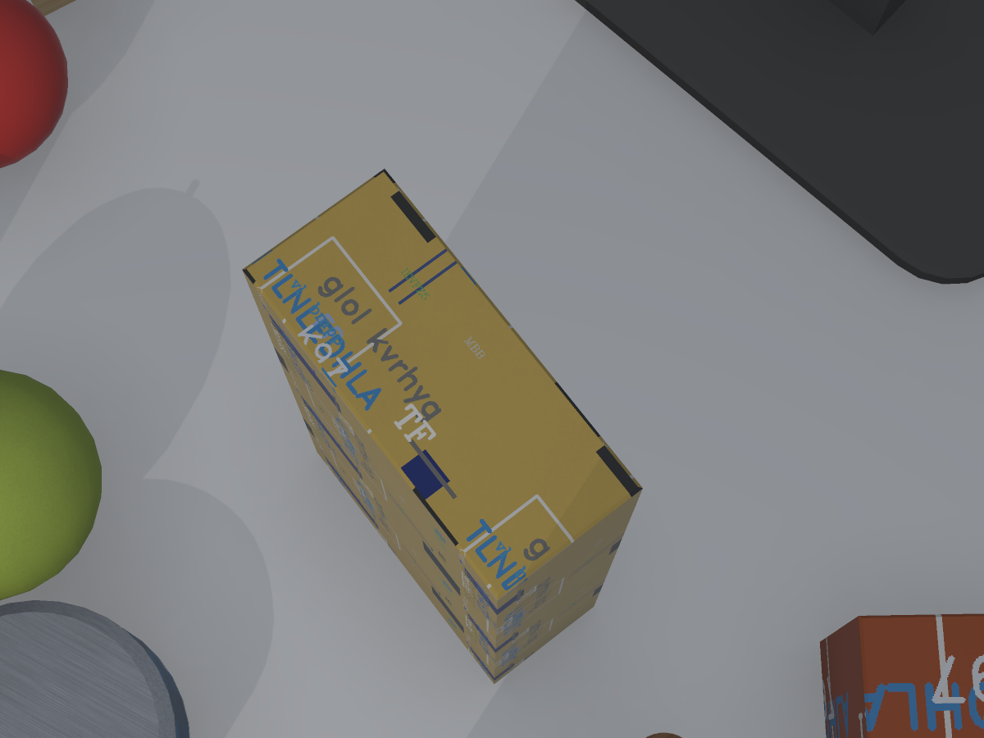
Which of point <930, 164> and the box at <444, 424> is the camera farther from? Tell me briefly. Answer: I think point <930, 164>.
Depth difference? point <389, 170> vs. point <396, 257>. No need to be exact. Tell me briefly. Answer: Depth difference is 8 in.
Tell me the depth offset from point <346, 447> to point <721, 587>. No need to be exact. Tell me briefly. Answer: Point <721, 587> is 4 in farther back.
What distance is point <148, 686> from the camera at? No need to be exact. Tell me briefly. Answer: Roughly 20 in.
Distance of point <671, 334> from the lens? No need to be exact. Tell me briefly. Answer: 23 in or so.
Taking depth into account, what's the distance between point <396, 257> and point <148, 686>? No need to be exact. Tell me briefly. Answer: ~7 in
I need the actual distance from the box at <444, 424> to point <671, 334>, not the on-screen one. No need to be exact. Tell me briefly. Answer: My estimate is 8 in.
